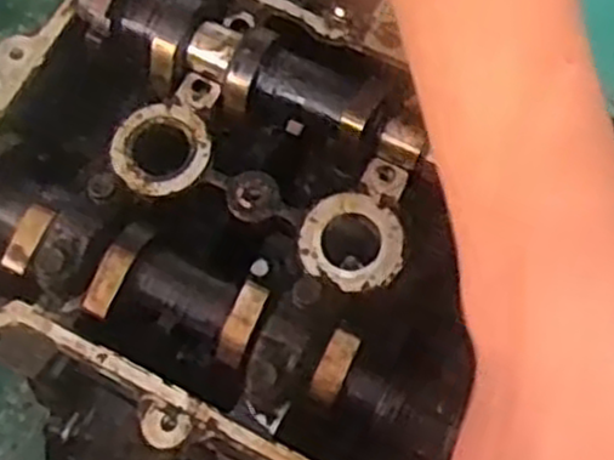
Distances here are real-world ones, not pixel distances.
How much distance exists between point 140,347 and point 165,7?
0.137m

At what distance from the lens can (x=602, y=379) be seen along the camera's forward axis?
219 millimetres

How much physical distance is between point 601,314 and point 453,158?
0.063m

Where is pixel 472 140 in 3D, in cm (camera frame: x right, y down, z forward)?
(4.6, -2.5, 25.2)

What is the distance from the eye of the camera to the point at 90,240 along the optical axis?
1.102 feet

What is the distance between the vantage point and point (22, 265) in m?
0.344

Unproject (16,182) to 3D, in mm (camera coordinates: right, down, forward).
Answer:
(-114, -19, 358)

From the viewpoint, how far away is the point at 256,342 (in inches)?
12.67

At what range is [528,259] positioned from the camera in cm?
23.2

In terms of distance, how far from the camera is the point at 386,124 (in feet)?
1.174

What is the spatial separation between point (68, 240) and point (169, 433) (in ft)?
0.260

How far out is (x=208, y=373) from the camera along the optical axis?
33.6 cm

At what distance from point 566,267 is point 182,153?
193 millimetres

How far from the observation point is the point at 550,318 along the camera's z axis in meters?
0.228

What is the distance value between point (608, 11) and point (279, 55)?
0.520 meters

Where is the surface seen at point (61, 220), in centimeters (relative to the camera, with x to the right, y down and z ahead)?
(-9.0, -0.4, 33.7)

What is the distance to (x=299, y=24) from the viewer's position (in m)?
0.389

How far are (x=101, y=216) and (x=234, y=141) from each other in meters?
0.068
